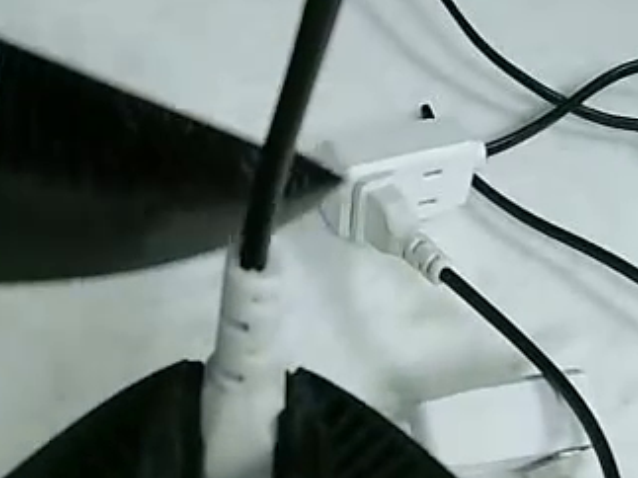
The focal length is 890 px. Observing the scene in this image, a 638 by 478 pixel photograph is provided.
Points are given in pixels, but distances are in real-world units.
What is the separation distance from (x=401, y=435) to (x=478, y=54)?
0.28m

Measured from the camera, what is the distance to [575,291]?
0.30m

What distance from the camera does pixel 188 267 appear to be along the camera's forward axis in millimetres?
292

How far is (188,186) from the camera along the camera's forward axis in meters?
0.12

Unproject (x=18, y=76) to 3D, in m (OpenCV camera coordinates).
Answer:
(-0.038, -0.021, 0.113)

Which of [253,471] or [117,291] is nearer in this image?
[253,471]

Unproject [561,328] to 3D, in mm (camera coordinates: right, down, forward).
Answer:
(78, 29, 295)

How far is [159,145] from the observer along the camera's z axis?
12.4 cm

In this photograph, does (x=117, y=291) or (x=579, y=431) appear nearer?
(x=579, y=431)

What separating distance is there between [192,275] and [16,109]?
0.599 feet

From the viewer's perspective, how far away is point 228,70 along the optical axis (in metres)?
0.35

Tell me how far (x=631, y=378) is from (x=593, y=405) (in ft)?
0.06

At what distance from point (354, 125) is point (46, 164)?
0.24 m

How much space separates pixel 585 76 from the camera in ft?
1.23

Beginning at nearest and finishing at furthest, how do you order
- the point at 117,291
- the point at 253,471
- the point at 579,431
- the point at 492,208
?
the point at 253,471
the point at 579,431
the point at 117,291
the point at 492,208

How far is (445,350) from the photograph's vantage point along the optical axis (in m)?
0.28

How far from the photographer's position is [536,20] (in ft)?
1.29

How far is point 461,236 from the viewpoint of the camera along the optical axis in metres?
0.31

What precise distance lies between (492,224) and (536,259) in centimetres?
2.0

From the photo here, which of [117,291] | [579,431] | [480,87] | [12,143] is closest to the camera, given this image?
[12,143]

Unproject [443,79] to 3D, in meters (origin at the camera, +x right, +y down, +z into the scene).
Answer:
(0.050, -0.064, 0.364)

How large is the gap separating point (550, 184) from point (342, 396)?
0.23m

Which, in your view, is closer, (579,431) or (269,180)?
(269,180)
